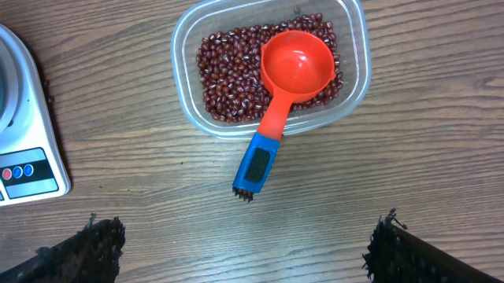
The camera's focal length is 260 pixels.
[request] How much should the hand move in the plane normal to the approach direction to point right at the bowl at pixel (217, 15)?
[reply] In the gripper frame, pointing the fingers straight at the bowl at pixel (217, 15) calls for a shift of 29 mm left and 78 mm up.
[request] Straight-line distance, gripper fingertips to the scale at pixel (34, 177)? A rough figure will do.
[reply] The Euclidean distance from the gripper fingertips to the scale at pixel (34, 177) is 328 mm.
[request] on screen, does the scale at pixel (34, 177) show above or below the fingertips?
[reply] In the image, the scale at pixel (34, 177) is above the fingertips.
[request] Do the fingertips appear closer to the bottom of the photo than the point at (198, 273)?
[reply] No.
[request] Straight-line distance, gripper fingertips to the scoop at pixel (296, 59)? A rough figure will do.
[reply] The Euclidean distance from the gripper fingertips to the scoop at pixel (296, 59) is 189 mm.
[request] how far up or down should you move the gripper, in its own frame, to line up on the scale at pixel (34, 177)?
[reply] In the tool frame, the vertical correction needed to align with the scale at pixel (34, 177) is 94 mm down.
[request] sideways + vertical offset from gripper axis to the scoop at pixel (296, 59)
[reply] In the gripper frame, pointing the fingers straight at the scoop at pixel (296, 59) calls for a shift of 43 mm right and 40 mm up.
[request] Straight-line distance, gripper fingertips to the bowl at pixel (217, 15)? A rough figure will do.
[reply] The Euclidean distance from the gripper fingertips to the bowl at pixel (217, 15) is 189 mm.
